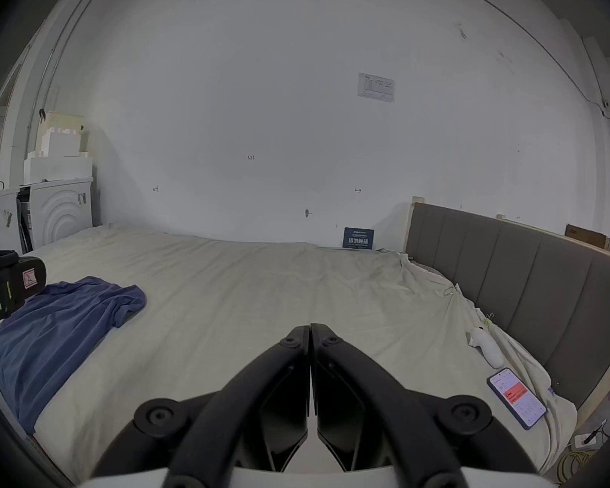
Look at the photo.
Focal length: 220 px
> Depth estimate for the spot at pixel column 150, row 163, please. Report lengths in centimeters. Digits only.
108.6
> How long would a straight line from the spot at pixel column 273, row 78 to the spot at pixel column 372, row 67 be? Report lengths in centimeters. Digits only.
58.7
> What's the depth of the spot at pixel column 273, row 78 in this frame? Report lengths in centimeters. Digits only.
96.7
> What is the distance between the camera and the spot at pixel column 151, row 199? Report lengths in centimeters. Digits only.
114.8
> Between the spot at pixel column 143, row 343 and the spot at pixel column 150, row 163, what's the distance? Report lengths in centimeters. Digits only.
122.5
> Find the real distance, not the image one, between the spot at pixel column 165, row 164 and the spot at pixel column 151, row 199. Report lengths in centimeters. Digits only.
24.6
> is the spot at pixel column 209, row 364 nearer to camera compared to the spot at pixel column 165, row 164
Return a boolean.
True
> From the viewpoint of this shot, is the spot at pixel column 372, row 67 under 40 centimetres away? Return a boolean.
False
